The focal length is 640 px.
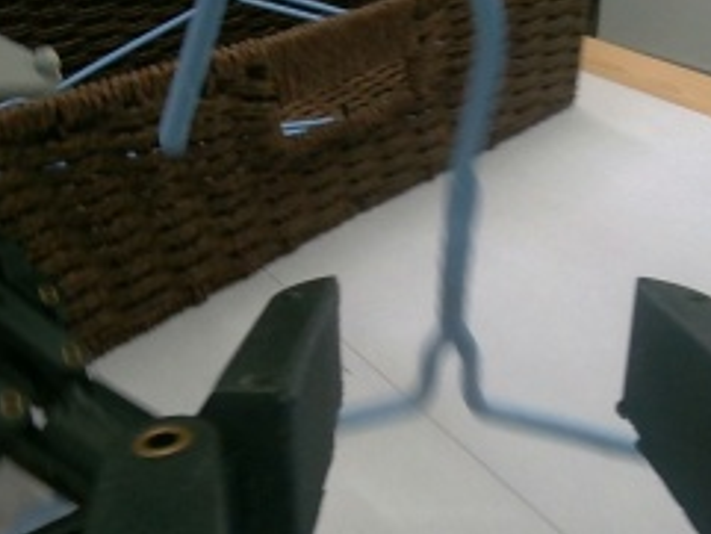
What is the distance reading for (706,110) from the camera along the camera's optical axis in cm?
44.2

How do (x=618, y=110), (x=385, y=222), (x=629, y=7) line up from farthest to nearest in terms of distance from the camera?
(x=629, y=7), (x=618, y=110), (x=385, y=222)

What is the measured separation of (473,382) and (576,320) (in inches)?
2.37

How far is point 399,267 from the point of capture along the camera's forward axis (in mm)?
328

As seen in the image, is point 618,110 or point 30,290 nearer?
point 30,290

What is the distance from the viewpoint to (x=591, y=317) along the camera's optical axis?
0.284 meters

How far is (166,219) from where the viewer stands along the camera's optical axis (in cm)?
29.4

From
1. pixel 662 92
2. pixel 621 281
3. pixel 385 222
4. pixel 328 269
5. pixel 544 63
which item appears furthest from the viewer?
pixel 662 92

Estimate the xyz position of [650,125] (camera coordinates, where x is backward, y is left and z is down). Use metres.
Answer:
(-0.402, -0.192, -0.092)

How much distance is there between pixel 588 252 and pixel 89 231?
231 millimetres

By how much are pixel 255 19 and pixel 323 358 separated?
0.510 meters

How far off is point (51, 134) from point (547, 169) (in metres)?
0.260

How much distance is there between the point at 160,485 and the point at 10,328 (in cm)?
13.7

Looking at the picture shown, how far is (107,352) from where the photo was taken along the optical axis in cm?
30.4

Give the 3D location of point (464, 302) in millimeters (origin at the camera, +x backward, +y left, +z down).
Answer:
(-297, -52, 17)

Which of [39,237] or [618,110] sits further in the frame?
[618,110]

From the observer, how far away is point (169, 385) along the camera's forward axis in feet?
0.940

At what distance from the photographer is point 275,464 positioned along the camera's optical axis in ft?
0.250

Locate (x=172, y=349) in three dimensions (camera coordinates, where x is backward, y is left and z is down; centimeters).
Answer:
(-30.3, 8.2, 3.8)

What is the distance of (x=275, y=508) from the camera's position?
0.255ft

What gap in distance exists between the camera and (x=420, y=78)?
33.6cm

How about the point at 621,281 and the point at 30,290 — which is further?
the point at 621,281

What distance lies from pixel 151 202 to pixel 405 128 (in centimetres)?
14.2
